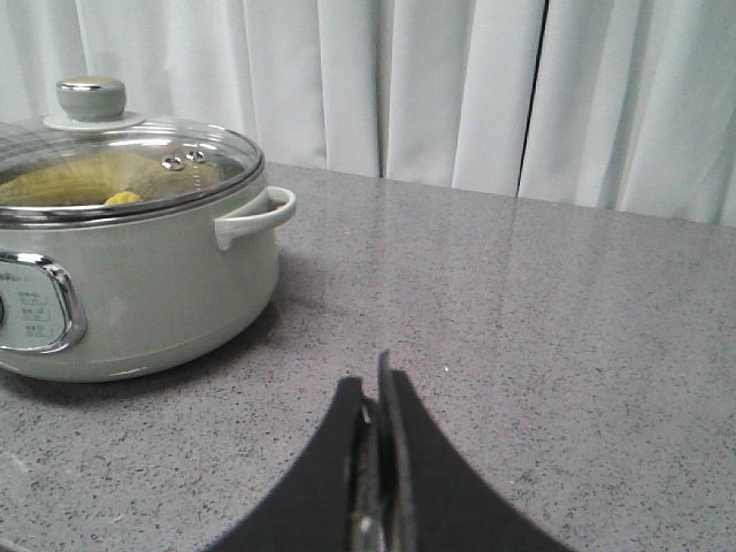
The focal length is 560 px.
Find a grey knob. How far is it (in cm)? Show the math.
Location: (93, 98)
Edge pixels: (91, 76), (91, 121)
Size in pixels = 121 − 76 = 45 px
True size ≈ 3.6 cm
Depth = focal length × true size ÷ size in pixels = 560 × 3.6 ÷ 45 = 44.8 cm
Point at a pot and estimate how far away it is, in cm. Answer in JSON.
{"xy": [139, 255], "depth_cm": 36.0}
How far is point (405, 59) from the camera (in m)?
0.747
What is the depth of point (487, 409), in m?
0.402
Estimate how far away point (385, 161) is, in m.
0.844
